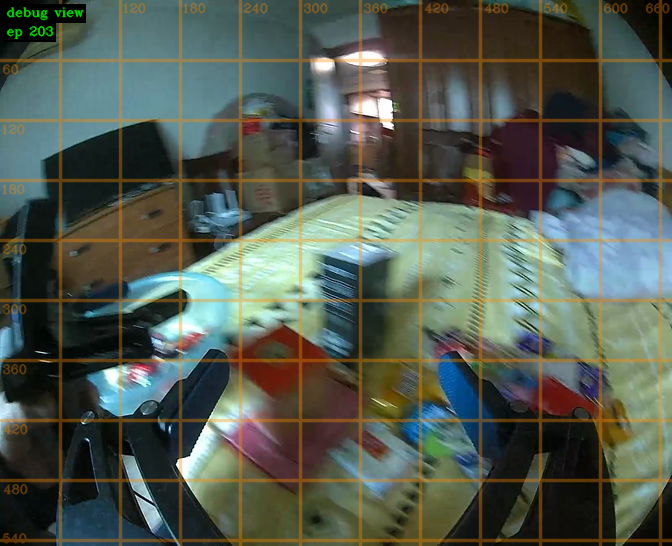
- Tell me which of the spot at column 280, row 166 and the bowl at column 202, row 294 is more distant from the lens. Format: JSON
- {"result": "spot at column 280, row 166"}
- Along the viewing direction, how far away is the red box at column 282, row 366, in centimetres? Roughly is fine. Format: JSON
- {"result_cm": 22}
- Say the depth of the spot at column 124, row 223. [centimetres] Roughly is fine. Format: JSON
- {"result_cm": 90}
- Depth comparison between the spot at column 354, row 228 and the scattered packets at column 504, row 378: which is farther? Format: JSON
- {"result": "spot at column 354, row 228"}
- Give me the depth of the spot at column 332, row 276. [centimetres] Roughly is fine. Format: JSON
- {"result_cm": 36}
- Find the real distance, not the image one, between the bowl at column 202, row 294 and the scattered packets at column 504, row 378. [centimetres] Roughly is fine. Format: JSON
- {"result_cm": 56}
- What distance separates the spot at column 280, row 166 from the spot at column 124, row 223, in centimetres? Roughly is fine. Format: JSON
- {"result_cm": 112}
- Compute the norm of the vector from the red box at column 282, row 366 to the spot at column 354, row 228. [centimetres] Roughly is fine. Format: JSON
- {"result_cm": 79}
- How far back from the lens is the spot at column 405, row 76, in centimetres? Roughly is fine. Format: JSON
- {"result_cm": 155}
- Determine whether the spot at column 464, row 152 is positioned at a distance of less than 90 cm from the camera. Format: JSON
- {"result": false}
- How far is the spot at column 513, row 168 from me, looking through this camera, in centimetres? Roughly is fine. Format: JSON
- {"result_cm": 116}
